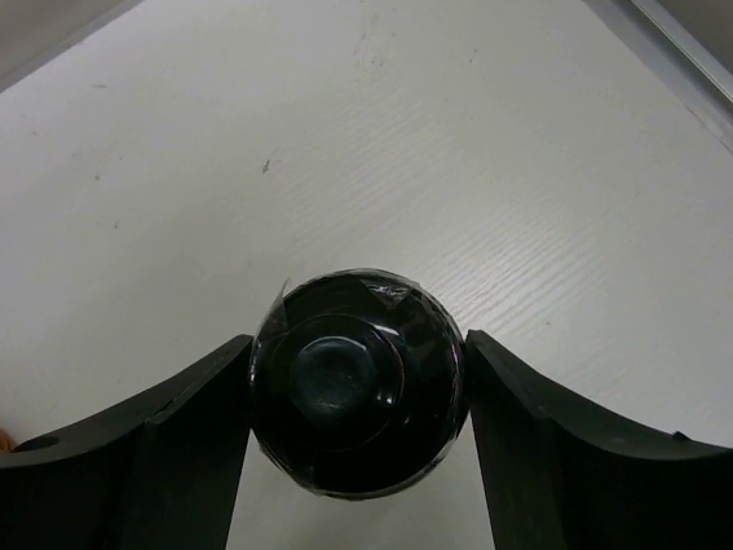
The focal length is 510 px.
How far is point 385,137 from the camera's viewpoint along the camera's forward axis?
0.855ft

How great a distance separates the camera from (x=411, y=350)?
11.9 centimetres

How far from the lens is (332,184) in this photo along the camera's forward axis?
0.258 m

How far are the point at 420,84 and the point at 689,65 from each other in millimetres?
143

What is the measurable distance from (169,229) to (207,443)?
0.184m

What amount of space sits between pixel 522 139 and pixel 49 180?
0.256 meters

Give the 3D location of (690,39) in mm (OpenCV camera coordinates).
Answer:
(174, -126, 266)

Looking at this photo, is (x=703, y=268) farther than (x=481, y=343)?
Yes

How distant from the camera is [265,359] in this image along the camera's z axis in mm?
122

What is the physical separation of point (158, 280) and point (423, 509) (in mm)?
168

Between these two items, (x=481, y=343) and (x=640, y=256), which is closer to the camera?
(x=481, y=343)

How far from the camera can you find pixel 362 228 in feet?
0.822

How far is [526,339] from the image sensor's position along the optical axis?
22.8 cm

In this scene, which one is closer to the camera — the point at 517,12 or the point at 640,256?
the point at 640,256

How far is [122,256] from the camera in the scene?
265 millimetres

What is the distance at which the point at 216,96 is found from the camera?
28.1cm

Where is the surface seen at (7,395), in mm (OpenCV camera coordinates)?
(-180, 60, 256)

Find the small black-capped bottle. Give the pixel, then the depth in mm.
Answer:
[357, 386], 114 mm
